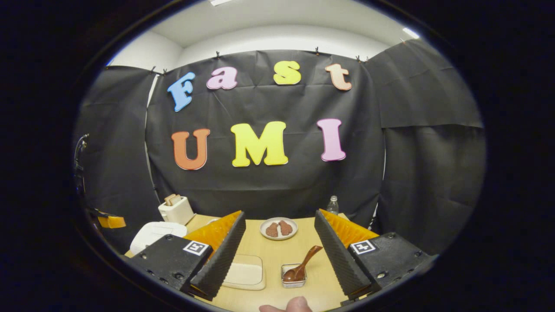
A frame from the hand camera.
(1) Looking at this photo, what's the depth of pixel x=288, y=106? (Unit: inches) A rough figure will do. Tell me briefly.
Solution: The z-distance from the camera to pixel x=288, y=106 is 34 inches.
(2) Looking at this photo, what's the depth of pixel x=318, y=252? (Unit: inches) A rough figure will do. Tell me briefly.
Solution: The z-distance from the camera to pixel x=318, y=252 is 18 inches.
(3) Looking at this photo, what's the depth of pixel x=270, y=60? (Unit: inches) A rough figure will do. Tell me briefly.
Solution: The z-distance from the camera to pixel x=270, y=60 is 33 inches.
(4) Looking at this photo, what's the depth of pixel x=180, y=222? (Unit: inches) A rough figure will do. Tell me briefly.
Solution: The z-distance from the camera to pixel x=180, y=222 is 22 inches.
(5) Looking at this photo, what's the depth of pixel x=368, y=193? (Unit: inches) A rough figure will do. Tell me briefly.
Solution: The z-distance from the camera to pixel x=368, y=193 is 34 inches.
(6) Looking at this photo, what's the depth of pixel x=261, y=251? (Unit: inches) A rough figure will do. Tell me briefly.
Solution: The z-distance from the camera to pixel x=261, y=251 is 19 inches.
